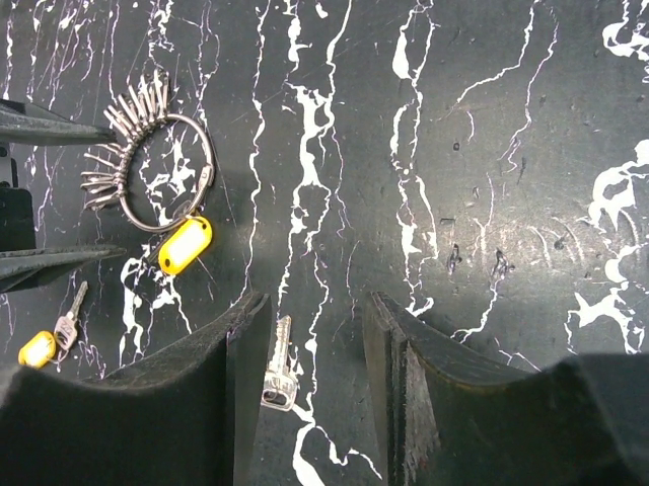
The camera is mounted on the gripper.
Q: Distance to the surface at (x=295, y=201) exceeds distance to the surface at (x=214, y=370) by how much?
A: 15.5 centimeters.
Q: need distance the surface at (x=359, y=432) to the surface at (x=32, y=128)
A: 22.1 centimeters.
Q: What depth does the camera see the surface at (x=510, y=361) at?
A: 18.4 centimeters.
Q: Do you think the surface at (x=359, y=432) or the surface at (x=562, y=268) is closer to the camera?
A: The surface at (x=562, y=268).
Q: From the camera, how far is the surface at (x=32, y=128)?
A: 18.8 centimeters.
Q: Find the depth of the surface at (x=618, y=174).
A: 17.5 centimeters.
